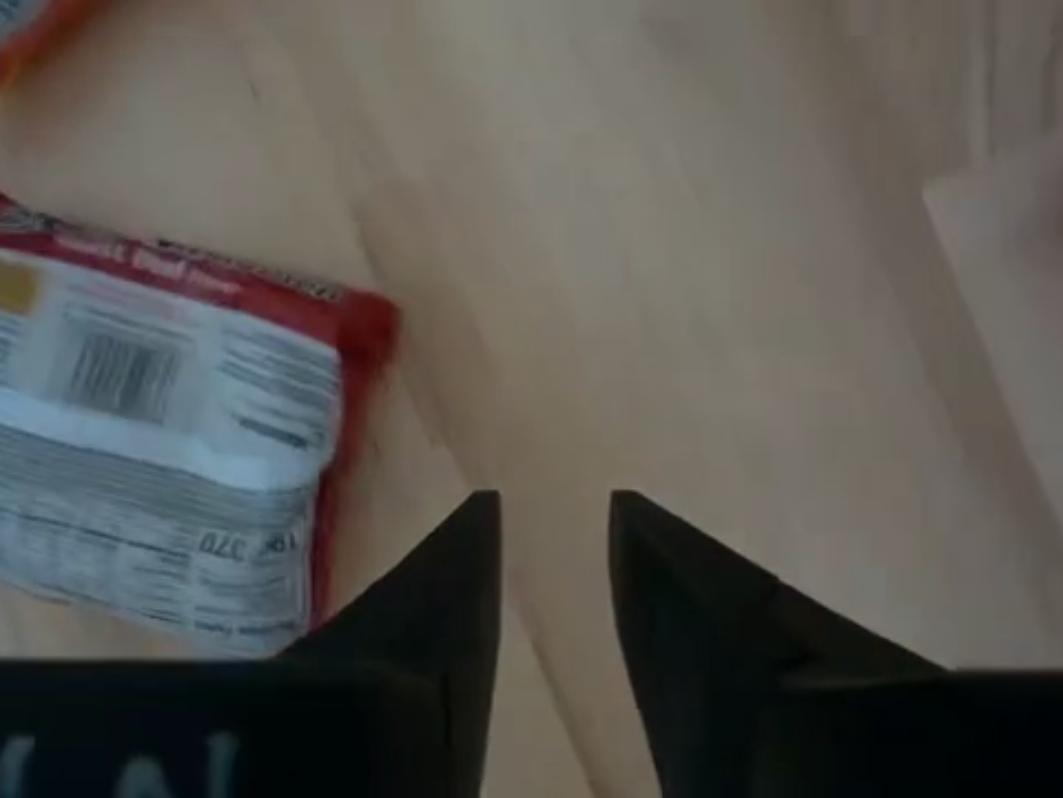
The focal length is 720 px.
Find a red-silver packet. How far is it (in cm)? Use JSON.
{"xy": [131, 422], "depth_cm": 19.2}
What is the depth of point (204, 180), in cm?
21.5
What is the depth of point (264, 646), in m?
0.194
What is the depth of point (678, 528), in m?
0.092
